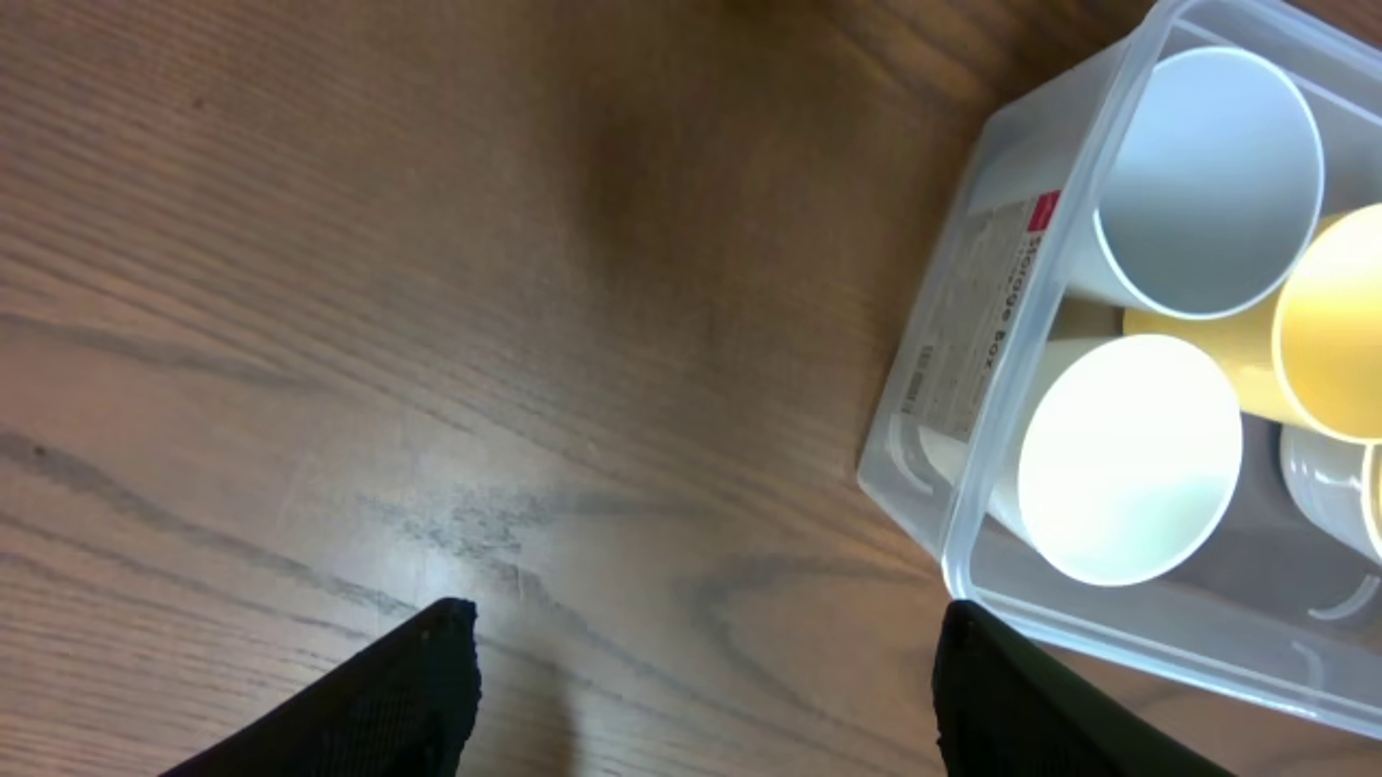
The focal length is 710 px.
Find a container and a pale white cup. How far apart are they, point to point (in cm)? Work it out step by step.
Container: pixel (1268, 622), depth: about 33.7 cm
Pale white cup: pixel (1110, 497), depth: about 21.3 cm
Offset across the image: about 17.1 cm
Depth offset = 33.7 - 21.3 = 12.4 cm
Distance = sqrt(offset across the image^2 + depth offset^2) = sqrt(17.1^2 + 12.4^2) = 21.1 cm
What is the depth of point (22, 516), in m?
0.238
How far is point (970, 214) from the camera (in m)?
0.258
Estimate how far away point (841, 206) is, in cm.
27.3
